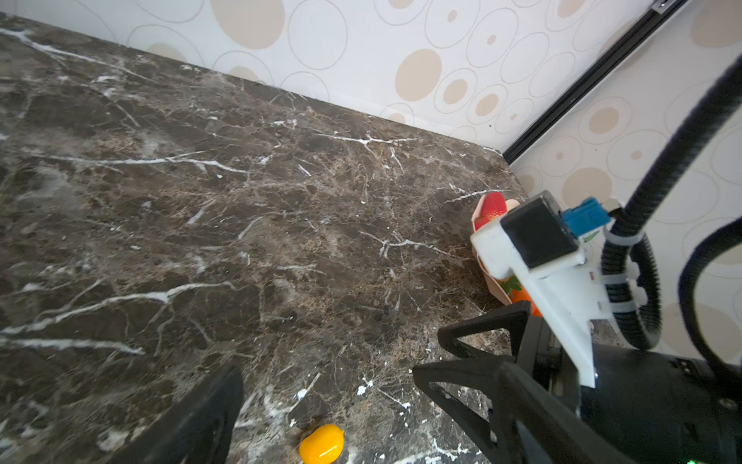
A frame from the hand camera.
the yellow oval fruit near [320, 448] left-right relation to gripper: left
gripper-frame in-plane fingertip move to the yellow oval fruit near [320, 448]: left by 3.9 cm, down by 17.0 cm
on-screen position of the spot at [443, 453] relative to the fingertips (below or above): below
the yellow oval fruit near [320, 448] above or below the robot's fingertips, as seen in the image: below
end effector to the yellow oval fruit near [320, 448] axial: 6.1 cm
